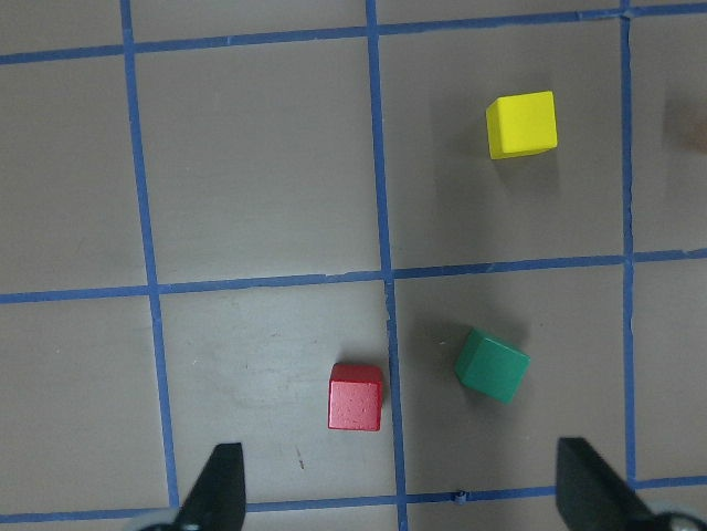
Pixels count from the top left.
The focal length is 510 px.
1. Distance of point <652, 185> from the lens? Give it in cm.
It's 50.5 cm away.
2. So is point <570, 75> further from the camera than 100 cm, would you say?
no
3. What's the distance to point <479, 267> from the camera position? Give it in cm.
Roughly 51.5 cm.
4. Depth of point <296, 386> from the viewer? Give it in cm.
It's about 52.9 cm away.
5. Estimate the camera's range to point <569, 333>. Give it in cm.
Looks like 52.0 cm.
6. What depth would a depth sensor at the camera report for point <387, 103>? Give it in cm.
Approximately 50.1 cm.
7. How far away from the viewer does point <673, 427> sit? Give it in cm.
Estimated at 52.8 cm.
